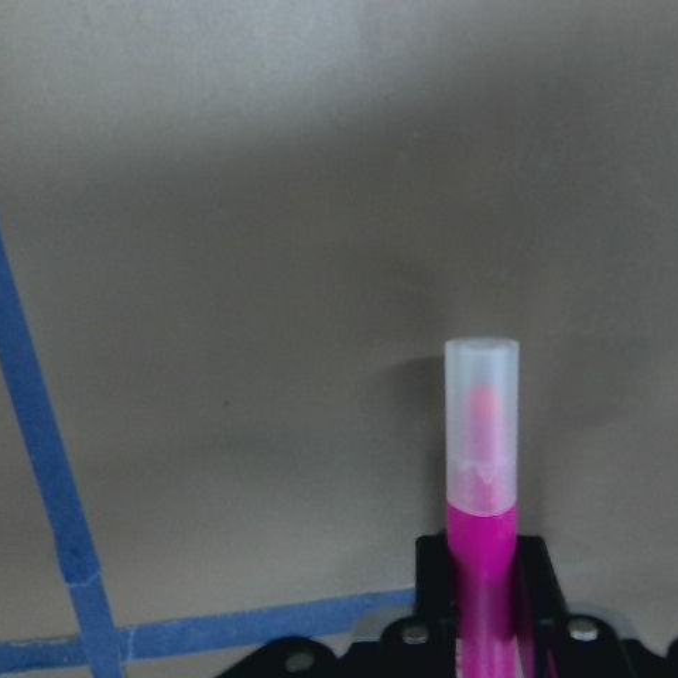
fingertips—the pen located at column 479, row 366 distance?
2.3 in.
